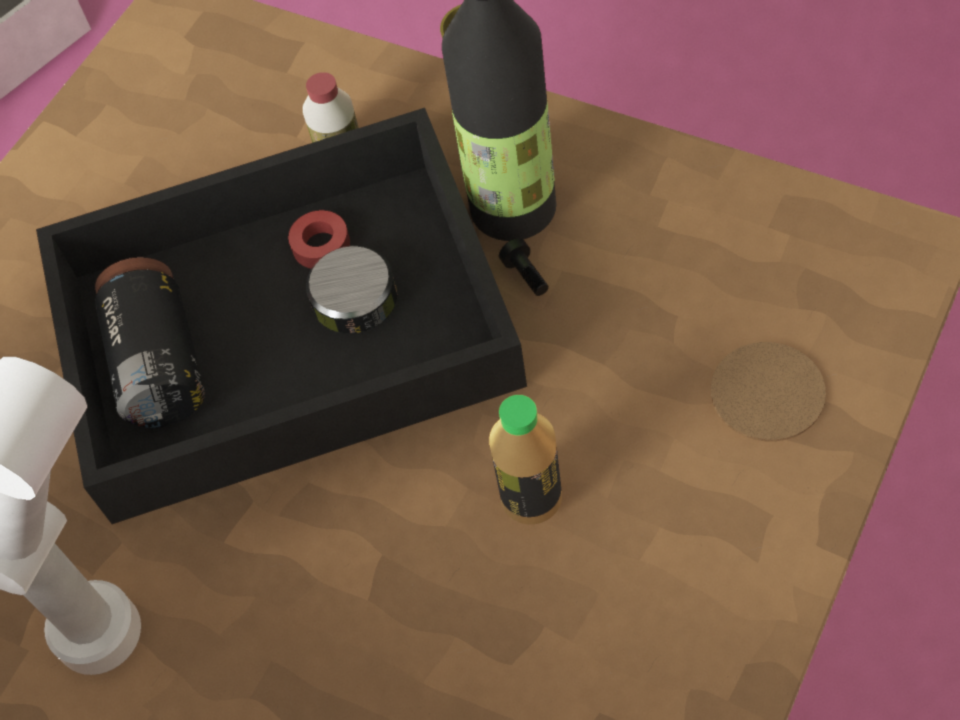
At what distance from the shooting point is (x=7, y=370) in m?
0.803

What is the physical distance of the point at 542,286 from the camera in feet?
4.370

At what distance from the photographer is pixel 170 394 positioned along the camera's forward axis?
126.8cm

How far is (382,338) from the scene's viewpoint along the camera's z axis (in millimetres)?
1341

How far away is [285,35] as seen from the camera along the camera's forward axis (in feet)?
5.158

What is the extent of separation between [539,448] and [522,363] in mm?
151

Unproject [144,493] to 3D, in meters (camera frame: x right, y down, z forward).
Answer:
(-0.299, 0.119, 1.243)

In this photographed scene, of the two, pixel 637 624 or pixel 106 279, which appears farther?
pixel 106 279

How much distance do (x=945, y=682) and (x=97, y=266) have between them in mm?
1311

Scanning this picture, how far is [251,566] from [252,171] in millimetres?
394

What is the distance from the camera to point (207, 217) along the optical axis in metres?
1.406

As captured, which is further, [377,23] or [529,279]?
[377,23]

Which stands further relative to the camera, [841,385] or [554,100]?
[554,100]

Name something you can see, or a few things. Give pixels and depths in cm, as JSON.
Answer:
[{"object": "jar", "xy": [147, 343], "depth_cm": 126.8}, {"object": "can", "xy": [351, 289], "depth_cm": 133.2}]

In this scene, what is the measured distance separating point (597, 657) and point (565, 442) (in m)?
0.204

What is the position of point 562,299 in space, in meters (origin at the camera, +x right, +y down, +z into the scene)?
(0.080, -0.058, 1.348)

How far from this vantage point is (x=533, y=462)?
1133 millimetres

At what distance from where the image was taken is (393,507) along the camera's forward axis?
1249 millimetres
